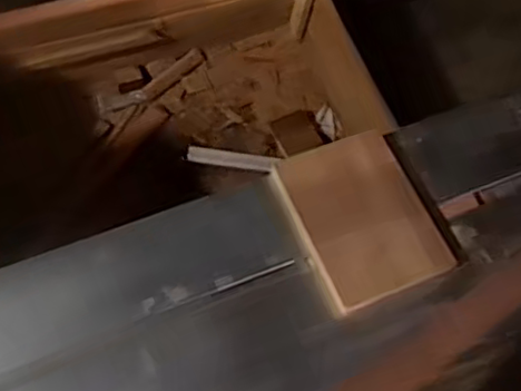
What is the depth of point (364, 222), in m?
0.766
